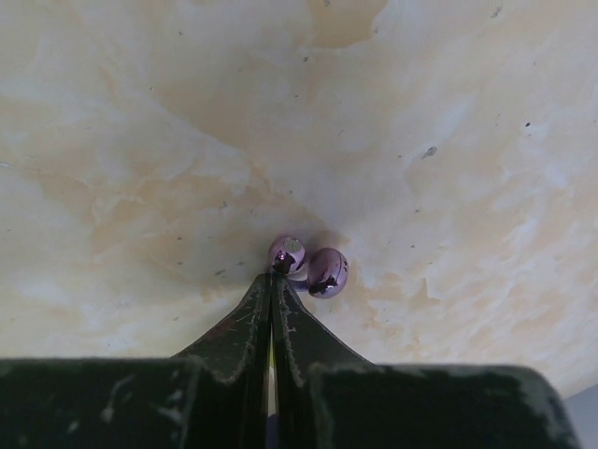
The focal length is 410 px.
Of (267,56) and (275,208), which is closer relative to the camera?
(267,56)

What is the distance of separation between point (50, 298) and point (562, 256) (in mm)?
240

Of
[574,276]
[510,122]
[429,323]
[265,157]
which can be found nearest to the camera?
[265,157]

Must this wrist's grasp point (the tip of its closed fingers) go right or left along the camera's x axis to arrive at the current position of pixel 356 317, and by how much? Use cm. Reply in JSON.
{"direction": "right", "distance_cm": 3.7}

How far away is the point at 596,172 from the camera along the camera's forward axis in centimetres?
18.2

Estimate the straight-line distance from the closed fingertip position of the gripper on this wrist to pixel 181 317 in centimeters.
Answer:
3.6

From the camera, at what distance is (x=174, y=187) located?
0.376 feet

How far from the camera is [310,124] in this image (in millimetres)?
117

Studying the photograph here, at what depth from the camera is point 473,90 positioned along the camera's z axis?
0.130 metres

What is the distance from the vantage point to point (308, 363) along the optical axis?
2.87 inches

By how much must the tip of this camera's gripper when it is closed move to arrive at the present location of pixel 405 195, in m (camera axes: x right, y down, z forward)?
(0.049, -0.032, 0.001)

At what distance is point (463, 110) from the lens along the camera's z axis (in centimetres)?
13.4

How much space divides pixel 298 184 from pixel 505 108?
7.5 cm

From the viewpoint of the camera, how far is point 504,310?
0.239 m

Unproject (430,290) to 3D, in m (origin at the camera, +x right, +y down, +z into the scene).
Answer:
(0.063, 0.032, 0.197)

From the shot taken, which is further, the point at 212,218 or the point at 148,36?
the point at 212,218

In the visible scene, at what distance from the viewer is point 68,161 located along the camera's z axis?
3.92 inches

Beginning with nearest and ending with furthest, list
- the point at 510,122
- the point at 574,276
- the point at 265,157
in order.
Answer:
the point at 265,157, the point at 510,122, the point at 574,276

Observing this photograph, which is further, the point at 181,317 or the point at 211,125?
the point at 181,317

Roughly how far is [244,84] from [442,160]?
0.078 meters

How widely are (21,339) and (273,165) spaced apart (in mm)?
102

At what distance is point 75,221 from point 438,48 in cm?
11.4

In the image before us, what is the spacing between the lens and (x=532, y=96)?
14.0cm

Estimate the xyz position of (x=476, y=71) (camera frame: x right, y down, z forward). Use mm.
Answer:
(54, -47, 126)

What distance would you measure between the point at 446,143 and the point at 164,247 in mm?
100

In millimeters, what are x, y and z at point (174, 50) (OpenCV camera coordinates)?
(-29, -40, 92)

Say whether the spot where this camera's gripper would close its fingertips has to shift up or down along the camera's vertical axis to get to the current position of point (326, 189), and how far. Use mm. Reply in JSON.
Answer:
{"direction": "up", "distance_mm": 33}
